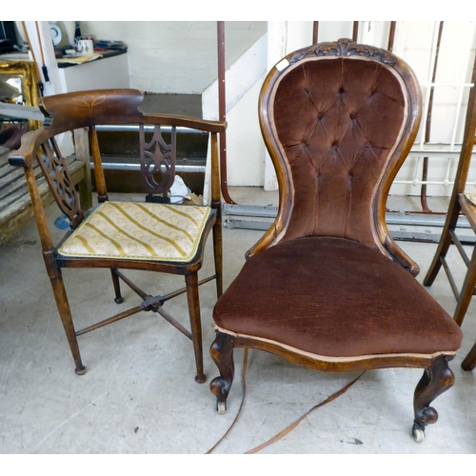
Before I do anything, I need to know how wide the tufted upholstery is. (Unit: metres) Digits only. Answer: 0.32
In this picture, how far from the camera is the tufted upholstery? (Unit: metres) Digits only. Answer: 1.86
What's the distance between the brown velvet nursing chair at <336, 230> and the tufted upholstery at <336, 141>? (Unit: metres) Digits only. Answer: 0.25
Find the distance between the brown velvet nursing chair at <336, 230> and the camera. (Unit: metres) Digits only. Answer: 1.89
